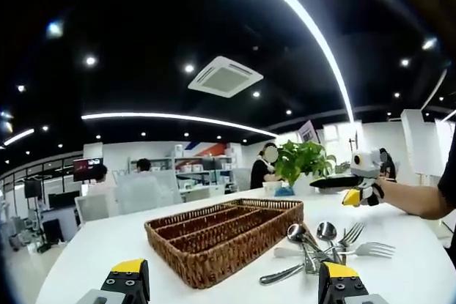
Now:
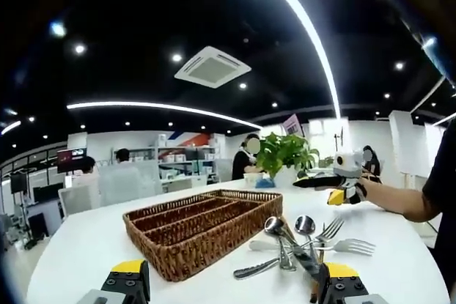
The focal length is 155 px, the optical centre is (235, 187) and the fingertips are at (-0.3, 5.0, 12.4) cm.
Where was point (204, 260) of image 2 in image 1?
[230, 267]
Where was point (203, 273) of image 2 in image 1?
[229, 280]
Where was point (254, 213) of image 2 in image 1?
[277, 221]
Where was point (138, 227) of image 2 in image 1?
[162, 235]
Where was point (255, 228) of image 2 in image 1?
[278, 235]
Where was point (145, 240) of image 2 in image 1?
[170, 248]
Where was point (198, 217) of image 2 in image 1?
[222, 226]
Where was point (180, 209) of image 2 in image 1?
[205, 218]
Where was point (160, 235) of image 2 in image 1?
[184, 243]
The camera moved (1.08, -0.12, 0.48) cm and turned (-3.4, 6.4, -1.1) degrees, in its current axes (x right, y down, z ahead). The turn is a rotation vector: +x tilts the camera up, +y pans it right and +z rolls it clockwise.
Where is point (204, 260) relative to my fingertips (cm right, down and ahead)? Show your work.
Match in image 1: (230, 267)
Lens distortion: small
With the camera's turn undone = (230, 267) rotated by (3.4, -6.4, 1.1) degrees = (211, 256)
Shift in x = 211 - 204 = 7 px, too small to triangulate
Depth ≈ 18.6 cm
Right of the camera ≈ -4.1 cm
Down from the camera ≈ 9.7 cm
Offset = (right, down, depth) - fingertips = (-4.1, 9.7, 18.6) - (-0.3, 5.0, 12.4) = (-3.8, 4.7, 6.2) cm
Between the fingers? no
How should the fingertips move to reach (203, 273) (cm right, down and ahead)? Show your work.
Match in image 1: (229, 280)
Lens distortion: too large to triangulate
Depth ≈ 16.9 cm
Right of the camera ≈ -4.0 cm
Down from the camera ≈ 10.8 cm
Offset = (right, down, depth) - fingertips = (-4.0, 10.8, 16.9) - (-0.3, 5.0, 12.4) = (-3.7, 5.8, 4.5) cm
Between the fingers? no
